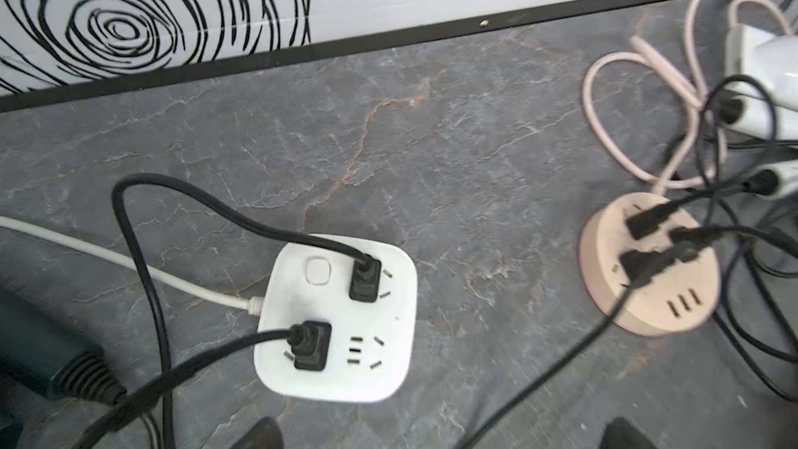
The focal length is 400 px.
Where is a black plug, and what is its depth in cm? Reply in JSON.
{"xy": [367, 268], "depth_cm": 25.9}
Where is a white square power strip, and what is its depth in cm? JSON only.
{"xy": [363, 373], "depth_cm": 24.9}
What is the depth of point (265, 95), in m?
0.34
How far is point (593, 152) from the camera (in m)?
0.39
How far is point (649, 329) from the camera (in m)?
0.31
